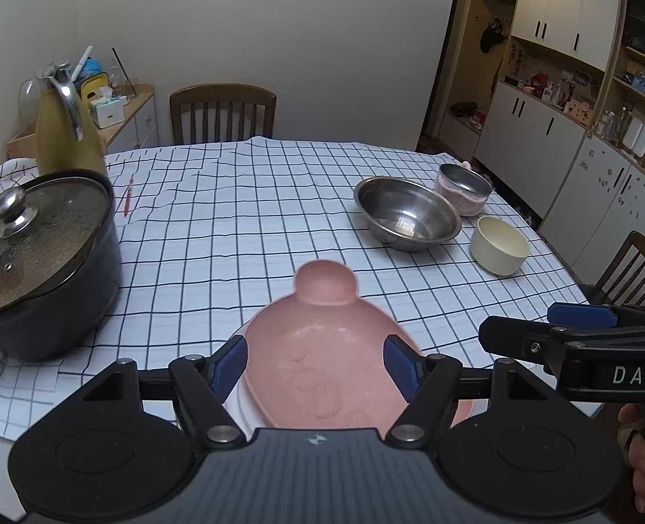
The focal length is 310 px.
Prompt: quick q: point <528, 312> farther from cam than point <141, 137>?
Response: No.

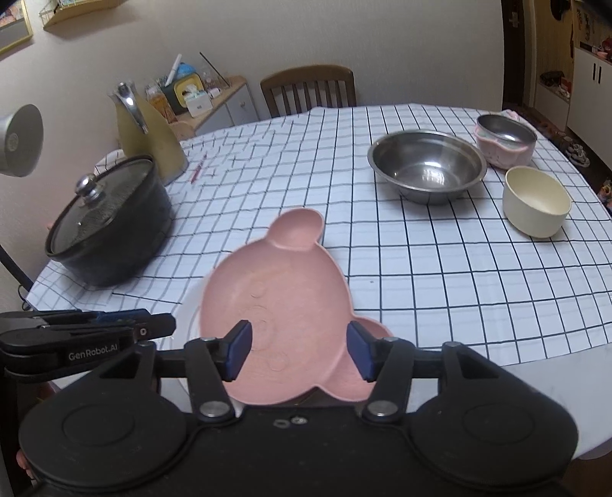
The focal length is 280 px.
Prompt: quick q: point <407, 65> farther from cam than point <270, 316>?
Response: Yes.

